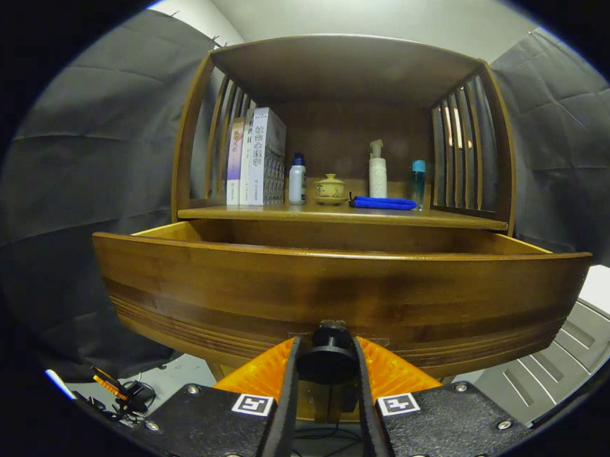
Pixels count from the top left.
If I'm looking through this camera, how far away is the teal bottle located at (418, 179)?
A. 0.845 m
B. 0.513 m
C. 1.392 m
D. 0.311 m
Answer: B
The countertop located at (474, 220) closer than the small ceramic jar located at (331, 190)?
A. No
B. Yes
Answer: B
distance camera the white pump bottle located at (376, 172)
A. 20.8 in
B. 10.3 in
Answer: A
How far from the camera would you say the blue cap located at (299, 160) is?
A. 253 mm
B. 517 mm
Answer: B
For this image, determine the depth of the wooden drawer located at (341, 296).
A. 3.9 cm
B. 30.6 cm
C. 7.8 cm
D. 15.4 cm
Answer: D
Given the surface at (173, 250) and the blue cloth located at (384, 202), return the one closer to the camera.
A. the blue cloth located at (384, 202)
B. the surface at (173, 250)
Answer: B
